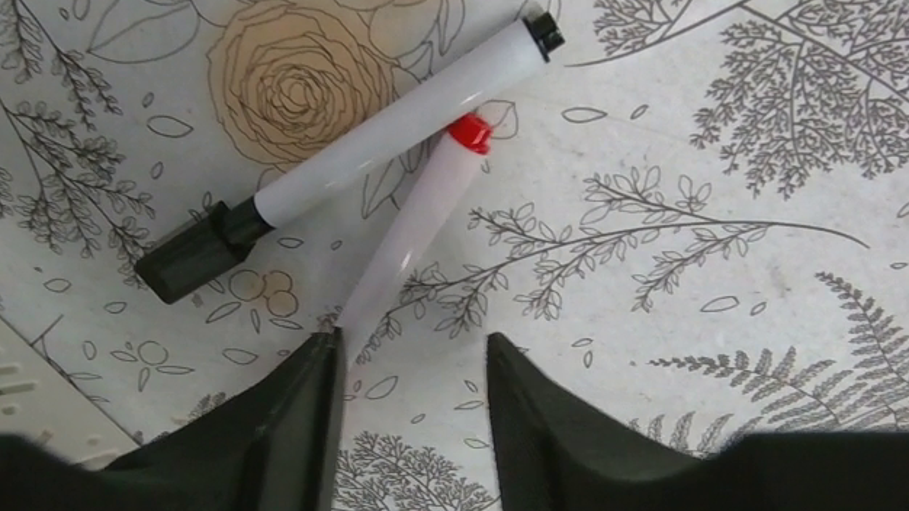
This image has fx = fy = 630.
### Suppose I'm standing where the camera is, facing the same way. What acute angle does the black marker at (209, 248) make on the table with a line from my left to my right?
Around 30 deg.

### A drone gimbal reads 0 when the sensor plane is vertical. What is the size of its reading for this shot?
Around 62 deg.

